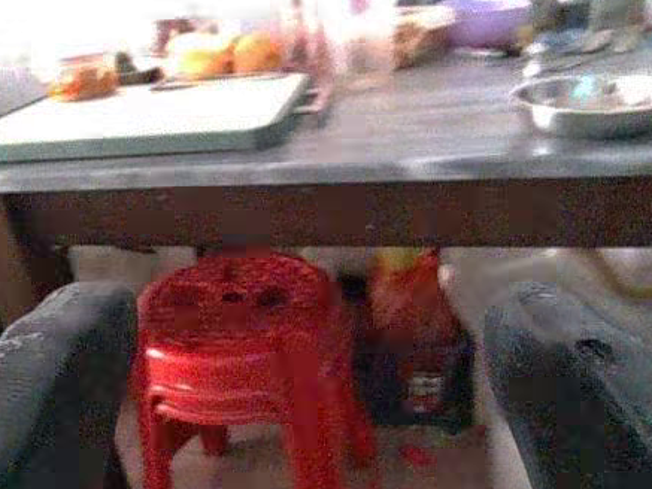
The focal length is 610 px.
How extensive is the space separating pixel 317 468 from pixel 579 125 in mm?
522

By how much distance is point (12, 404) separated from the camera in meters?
0.06

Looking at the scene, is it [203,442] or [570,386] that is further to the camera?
[203,442]

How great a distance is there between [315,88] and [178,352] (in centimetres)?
37.2

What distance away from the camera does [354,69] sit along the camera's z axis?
780 millimetres

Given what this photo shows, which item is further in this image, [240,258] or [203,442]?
[203,442]

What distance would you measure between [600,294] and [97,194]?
83.0 centimetres

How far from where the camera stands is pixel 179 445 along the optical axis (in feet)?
3.27

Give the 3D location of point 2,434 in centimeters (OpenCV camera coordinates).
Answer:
(-3.2, 1.9, 5.7)

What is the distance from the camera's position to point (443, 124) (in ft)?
1.97

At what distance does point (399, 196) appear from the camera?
0.54 metres

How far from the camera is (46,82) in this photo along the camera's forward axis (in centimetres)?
77.1

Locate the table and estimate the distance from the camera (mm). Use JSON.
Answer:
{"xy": [418, 146], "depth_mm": 543}

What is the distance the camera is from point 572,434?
0.08 metres

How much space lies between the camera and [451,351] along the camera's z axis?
44.34 inches

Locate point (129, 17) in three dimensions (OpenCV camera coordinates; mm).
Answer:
(-371, -427, 1140)

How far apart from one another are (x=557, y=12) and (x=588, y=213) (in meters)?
0.56

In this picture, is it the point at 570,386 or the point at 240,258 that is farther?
the point at 240,258
